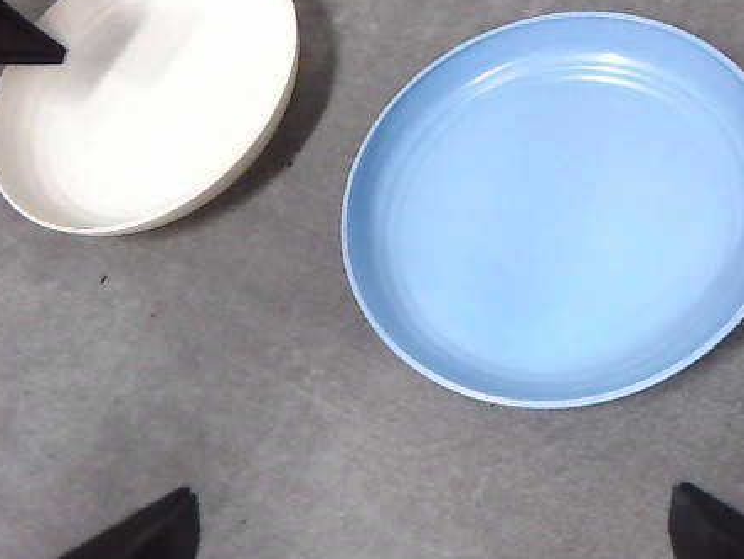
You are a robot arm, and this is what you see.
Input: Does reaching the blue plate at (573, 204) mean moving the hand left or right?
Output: right
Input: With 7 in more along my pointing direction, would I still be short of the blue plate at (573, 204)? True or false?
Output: True
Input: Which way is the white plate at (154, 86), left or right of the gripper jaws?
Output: left
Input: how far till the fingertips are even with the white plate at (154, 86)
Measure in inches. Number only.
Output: 14.8
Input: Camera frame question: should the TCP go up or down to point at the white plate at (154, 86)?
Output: up
